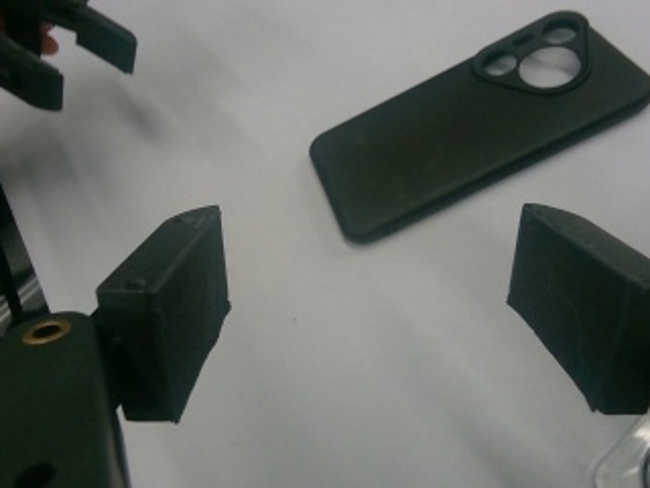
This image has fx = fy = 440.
(1) Which object lies further away from the lens, the surface at 289,118 or the surface at 632,432?
Solution: the surface at 289,118
(2) So which is further, the surface at 258,127 or the surface at 41,72?
Solution: the surface at 258,127
(3) How far from the surface at 289,118 is the surface at 632,432 in centimetres?
Solution: 23.8 centimeters
